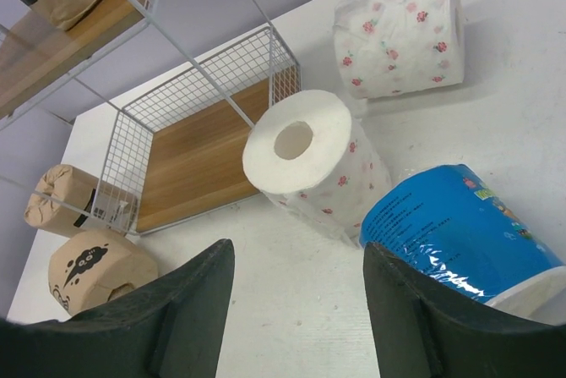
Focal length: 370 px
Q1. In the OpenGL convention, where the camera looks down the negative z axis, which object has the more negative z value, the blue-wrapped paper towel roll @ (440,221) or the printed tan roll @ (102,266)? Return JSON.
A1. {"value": "the printed tan roll"}

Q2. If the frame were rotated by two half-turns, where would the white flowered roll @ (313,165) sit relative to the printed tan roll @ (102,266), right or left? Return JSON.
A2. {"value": "right"}

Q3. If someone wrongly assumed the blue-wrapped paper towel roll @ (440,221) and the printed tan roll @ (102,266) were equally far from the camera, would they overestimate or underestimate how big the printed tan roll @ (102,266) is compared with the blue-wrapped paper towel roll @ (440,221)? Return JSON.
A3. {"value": "underestimate"}

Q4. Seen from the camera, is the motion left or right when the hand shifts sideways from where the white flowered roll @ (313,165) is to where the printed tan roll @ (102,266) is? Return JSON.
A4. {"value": "left"}

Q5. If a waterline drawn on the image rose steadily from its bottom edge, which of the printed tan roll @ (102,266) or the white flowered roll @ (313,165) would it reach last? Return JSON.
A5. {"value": "the white flowered roll"}

